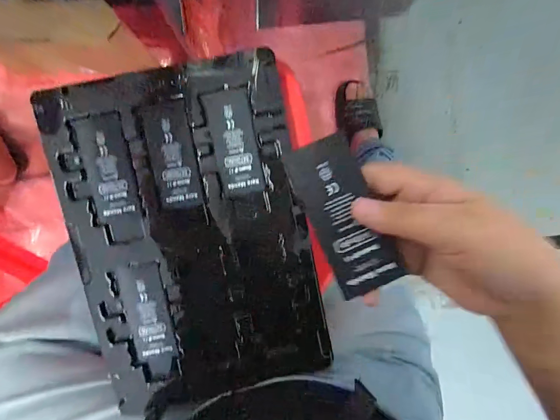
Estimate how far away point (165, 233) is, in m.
0.331
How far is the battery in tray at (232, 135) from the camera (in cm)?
33.0
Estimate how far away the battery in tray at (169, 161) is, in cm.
32.7
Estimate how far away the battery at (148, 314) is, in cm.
34.5
